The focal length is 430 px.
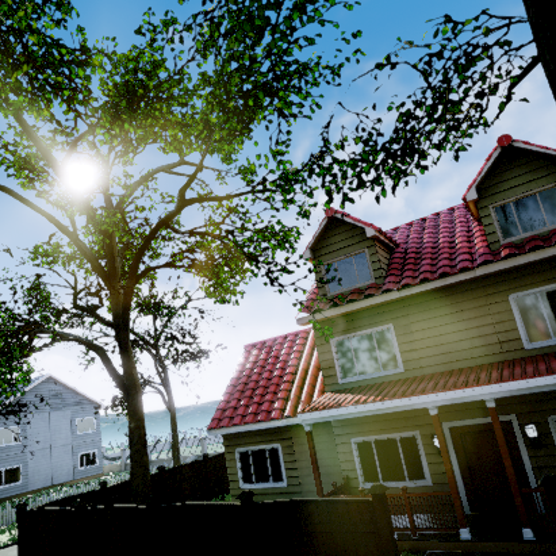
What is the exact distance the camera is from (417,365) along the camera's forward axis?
1210 cm

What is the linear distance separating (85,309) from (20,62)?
27.0 feet

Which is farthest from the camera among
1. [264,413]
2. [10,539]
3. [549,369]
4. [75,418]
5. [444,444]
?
[75,418]

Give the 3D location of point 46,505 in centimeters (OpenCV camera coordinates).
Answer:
(-735, 724, 1306)

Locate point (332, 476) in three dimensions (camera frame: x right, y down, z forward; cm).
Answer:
(171, 642, 1372)

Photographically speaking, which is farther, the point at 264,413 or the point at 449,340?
the point at 264,413

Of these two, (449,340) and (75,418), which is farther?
(75,418)

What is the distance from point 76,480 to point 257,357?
92.5ft

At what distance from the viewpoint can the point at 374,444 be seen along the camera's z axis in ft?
40.6

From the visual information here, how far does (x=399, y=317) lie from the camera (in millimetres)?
12588

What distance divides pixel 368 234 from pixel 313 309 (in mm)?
2834

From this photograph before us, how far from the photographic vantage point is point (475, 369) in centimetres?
1095

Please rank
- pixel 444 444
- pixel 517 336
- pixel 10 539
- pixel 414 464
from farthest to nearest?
pixel 10 539, pixel 414 464, pixel 517 336, pixel 444 444

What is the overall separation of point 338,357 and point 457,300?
3.79 m

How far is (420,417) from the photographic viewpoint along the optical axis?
11851mm

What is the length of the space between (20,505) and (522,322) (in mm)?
15080

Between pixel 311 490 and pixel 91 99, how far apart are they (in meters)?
13.0

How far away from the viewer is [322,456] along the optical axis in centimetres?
1399

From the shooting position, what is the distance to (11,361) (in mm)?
12433

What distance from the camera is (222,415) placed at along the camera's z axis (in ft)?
53.0

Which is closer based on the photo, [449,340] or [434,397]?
[434,397]

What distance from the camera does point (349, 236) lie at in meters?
13.8

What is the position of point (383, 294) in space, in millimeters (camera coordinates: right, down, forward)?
(2963, 505, 12428)
